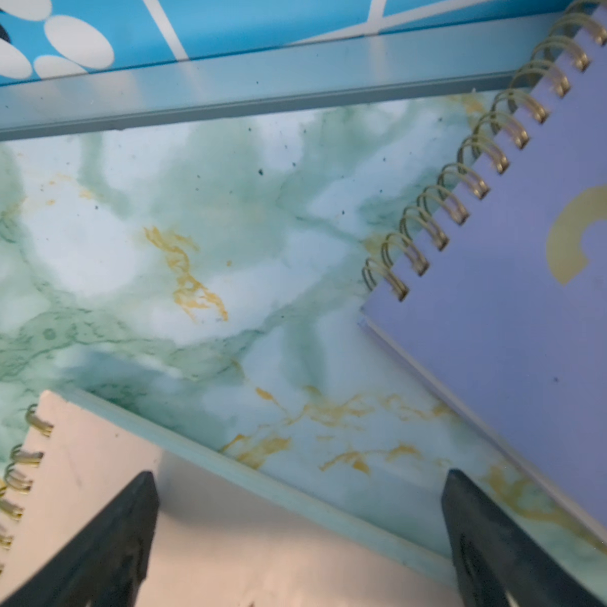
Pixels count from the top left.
left or right for the corner lilac calendar at 600,315 right
How much does the wrist need to advance for the fingertips to be even with the corner lilac calendar at 600,315 in centimetres? Digits only. 1.2
As the gripper's camera sees it, which way, up or down, to aim at the corner lilac calendar at 600,315? up
